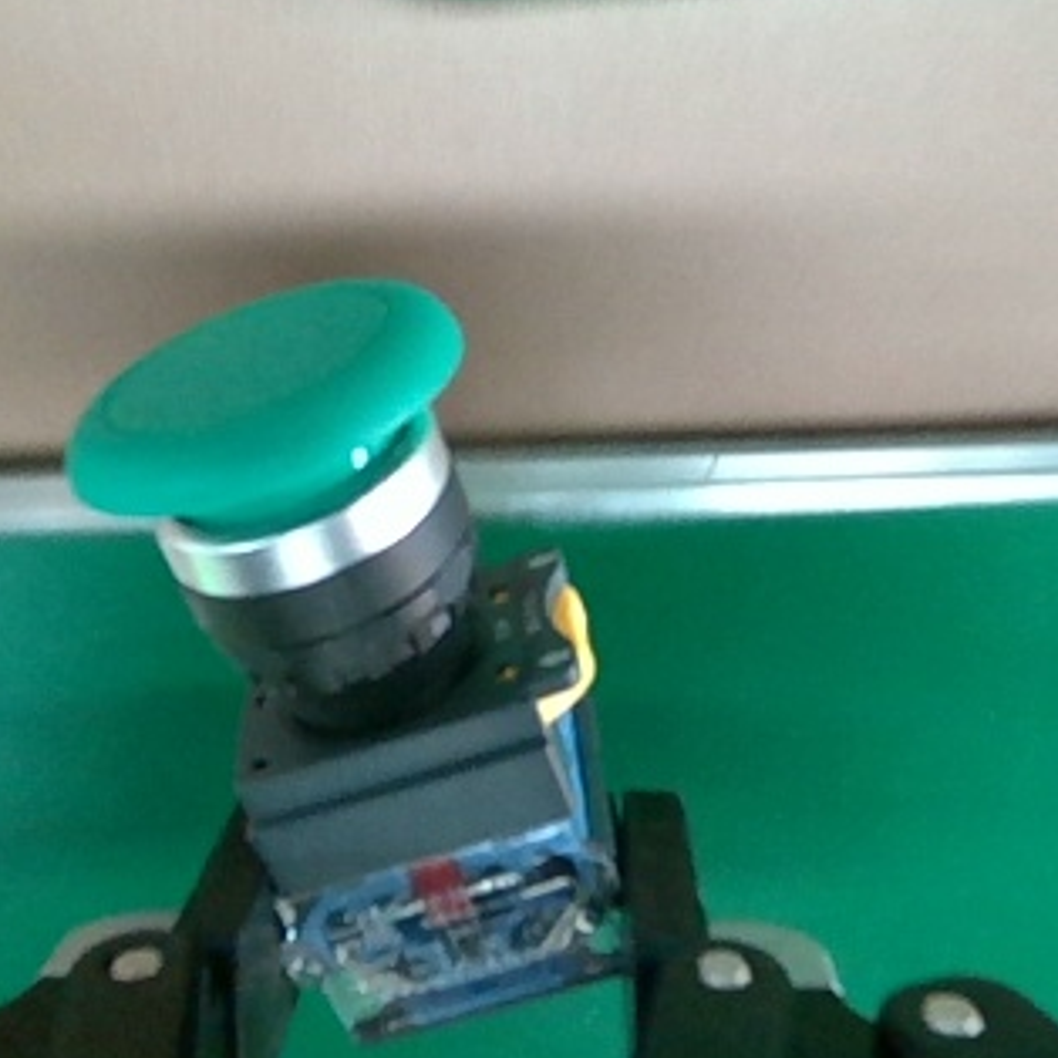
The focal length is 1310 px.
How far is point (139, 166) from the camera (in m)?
0.245
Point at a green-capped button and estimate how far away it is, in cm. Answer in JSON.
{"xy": [254, 422], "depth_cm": 11.8}
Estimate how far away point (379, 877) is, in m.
0.129
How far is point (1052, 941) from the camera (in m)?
0.210
